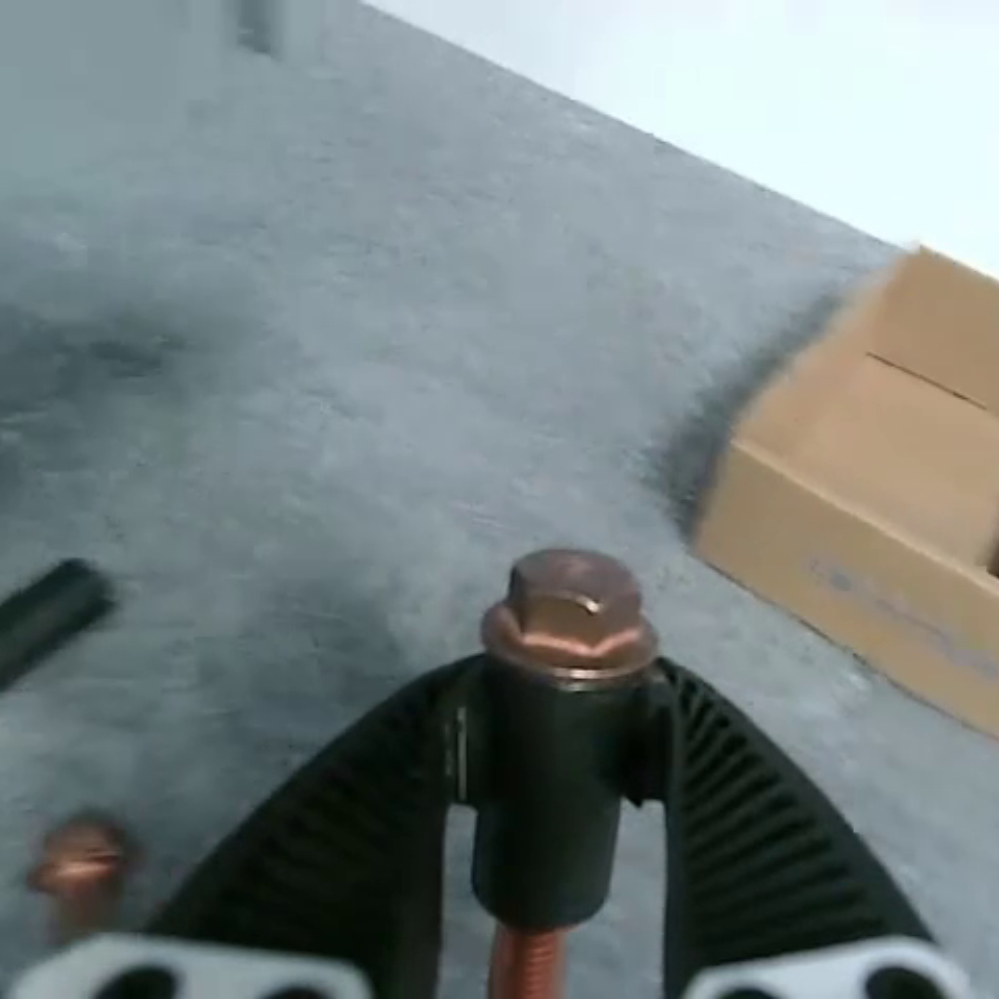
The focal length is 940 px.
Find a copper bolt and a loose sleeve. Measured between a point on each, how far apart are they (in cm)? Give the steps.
Copper bolt: at (573, 608), depth ≈ 11.4 cm
Loose sleeve: at (30, 619), depth ≈ 22.5 cm
Difference in the image plane ≈ 13.5 cm
Depth difference = 22.5 - 11.4 = 11.1 cm
Straight-line distance = √(difference in the image plane² + depth difference²) = √(13.5² + 11.1²) = 17.5 cm
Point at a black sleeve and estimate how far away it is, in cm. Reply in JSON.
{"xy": [552, 823], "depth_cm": 11.8}
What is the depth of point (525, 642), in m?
0.114
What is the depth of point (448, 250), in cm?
38.6
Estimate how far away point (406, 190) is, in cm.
41.3
